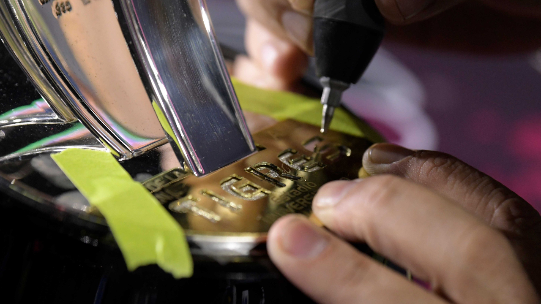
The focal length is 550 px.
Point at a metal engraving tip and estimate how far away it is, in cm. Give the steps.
Location: (330, 99)
Edge pixels: (323, 132), (334, 80)
Apparent size = sqrt((334 - 323)^2 + (132 - 80)^2) = 53 px
Real size ≈ 2.0 cm
Depth = focal length * real size / apparent size = 550 * 2.0 / 53 = 20.8 cm
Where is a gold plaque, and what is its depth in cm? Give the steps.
Location: (258, 186)
Edge pixels: (179, 221), (365, 139)
Apparent size = sqrt((365 - 179)^2 + (221 - 139)^2) = 203 px
Real size ≈ 6.1 cm
Depth = focal length * real size / apparent size = 550 * 6.1 / 203 = 16.5 cm
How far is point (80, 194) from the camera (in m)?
0.150
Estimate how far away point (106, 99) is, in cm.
17.0
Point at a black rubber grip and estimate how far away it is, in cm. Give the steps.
Location: (343, 48)
Edge pixels: (314, 47), (376, 50)
Apparent size = sqrt((376 - 314)^2 + (50 - 47)^2) = 62 px
Real size ≈ 2.1 cm
Depth = focal length * real size / apparent size = 550 * 2.1 / 62 = 18.6 cm
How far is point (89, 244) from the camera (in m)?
0.143
